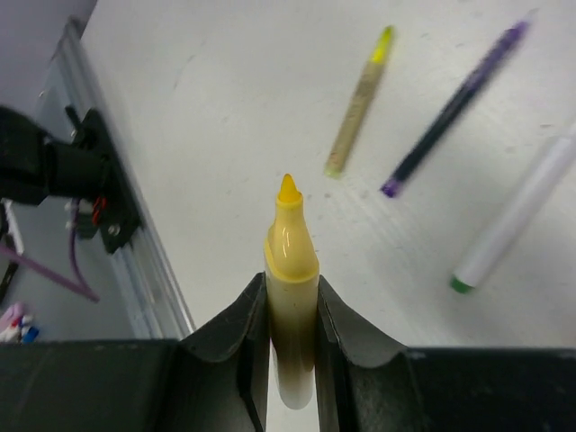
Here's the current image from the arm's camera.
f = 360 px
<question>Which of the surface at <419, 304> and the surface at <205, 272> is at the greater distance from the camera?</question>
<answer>The surface at <205, 272></answer>
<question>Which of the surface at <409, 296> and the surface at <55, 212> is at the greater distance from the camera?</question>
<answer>The surface at <55, 212></answer>
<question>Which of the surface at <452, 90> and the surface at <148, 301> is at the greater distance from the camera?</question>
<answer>The surface at <148, 301></answer>
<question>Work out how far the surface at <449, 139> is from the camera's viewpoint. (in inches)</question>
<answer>8.2 in</answer>
